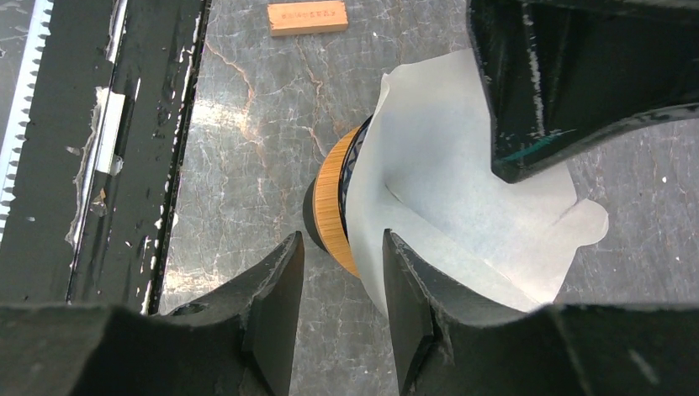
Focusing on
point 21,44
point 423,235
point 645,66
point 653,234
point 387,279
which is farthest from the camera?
point 653,234

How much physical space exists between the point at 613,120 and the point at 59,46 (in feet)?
1.279

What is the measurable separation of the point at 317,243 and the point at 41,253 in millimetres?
225

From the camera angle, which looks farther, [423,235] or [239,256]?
[239,256]

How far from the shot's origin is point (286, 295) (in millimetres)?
103

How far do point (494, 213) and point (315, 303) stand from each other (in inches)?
8.63

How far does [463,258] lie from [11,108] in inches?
14.34

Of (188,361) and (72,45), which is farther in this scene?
(72,45)

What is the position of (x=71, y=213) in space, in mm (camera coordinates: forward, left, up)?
(296, 230, -13)

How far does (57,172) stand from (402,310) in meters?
0.327

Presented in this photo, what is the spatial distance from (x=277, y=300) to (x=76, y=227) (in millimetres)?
292

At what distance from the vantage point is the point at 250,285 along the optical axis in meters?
0.090

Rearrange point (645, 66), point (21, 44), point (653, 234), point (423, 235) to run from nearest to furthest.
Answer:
1. point (645, 66)
2. point (423, 235)
3. point (21, 44)
4. point (653, 234)

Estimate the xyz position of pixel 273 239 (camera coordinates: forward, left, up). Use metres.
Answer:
(0.336, 0.070, -0.038)

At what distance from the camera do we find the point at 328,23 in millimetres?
348

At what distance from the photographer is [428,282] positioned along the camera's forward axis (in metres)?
0.091

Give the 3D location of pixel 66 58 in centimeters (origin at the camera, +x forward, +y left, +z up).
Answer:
(30.2, 23.8, 11.8)

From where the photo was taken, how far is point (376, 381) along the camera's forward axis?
0.349m

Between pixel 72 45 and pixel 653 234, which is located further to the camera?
pixel 653 234

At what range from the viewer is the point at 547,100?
0.387 feet

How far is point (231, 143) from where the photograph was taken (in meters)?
0.333

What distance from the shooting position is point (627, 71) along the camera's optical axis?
9.0cm

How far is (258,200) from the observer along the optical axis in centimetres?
33.5
